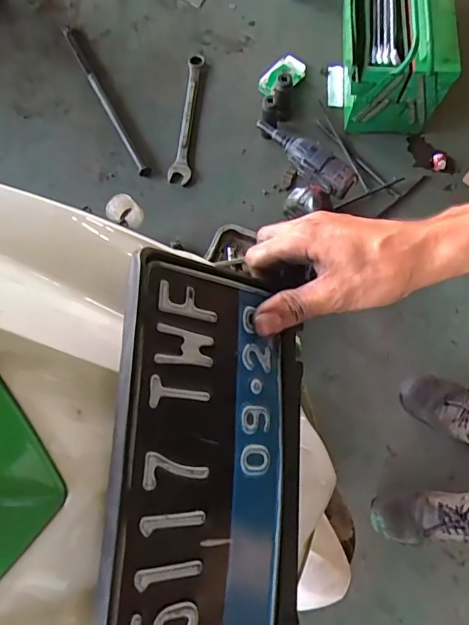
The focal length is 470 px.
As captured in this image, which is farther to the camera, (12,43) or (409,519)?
(12,43)

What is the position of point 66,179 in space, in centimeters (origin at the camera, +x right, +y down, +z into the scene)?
(-43.1, -34.3, 121.5)

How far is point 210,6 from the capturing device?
130.1 cm

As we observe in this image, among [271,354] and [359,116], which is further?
[359,116]

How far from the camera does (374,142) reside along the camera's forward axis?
121.8 centimetres

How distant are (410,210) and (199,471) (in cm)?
108.3

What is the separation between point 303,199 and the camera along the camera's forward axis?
109.6 centimetres

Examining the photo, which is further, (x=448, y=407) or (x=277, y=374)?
(x=448, y=407)

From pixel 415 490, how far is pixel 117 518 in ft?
3.02

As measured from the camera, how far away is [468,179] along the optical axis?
45.52 inches

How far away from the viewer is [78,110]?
125.2cm

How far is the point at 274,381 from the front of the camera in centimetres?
32.5

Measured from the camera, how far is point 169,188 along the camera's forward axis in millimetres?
1193

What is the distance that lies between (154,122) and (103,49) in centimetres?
26.7

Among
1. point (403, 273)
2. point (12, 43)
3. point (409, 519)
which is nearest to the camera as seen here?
point (403, 273)

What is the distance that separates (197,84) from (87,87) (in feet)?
0.95

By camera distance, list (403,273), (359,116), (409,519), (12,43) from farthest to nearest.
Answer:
(12,43) > (359,116) > (409,519) > (403,273)

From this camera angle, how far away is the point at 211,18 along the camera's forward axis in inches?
50.90

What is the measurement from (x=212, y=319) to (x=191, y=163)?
0.99m

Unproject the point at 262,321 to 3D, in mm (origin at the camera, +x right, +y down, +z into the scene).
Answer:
(19, 6, 315)

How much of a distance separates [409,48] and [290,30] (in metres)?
0.41

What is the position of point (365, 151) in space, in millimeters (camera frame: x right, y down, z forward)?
(336, -410, 1208)

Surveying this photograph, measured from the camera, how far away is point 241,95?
1.26 m
